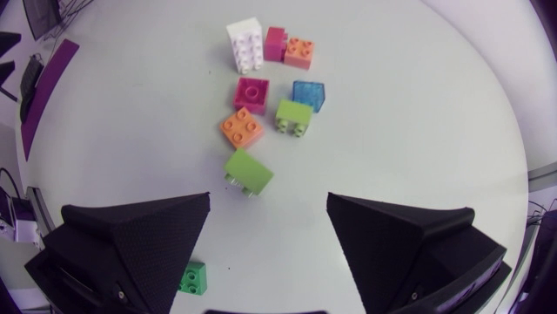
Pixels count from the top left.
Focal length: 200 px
### Along the viewing direction, how far away is the tilted lime brick at (248, 171)?
Depth: 13.2 centimetres.

### Which one is closer to the lens, the surface at (372, 58) or the surface at (336, 201), in this image?
The closer one is the surface at (336, 201).

### What is the distance between the camera and the surface at (296, 30)?
The surface at (296, 30) sits about 24.2 centimetres away.

### Range to the surface at (406, 146)?
It's about 20.1 centimetres away.

### Need the farther of the surface at (383, 105) and the surface at (305, 259) from the camera.
The surface at (383, 105) lies farther out.

### Not the pixel distance, the real one: how far is the surface at (383, 105) from the surface at (296, 30)?
Best guess: 15.5 centimetres.

### How long would a straight line from the tilted lime brick at (248, 171) to the surface at (372, 58) be?
They're about 23.4 centimetres apart.

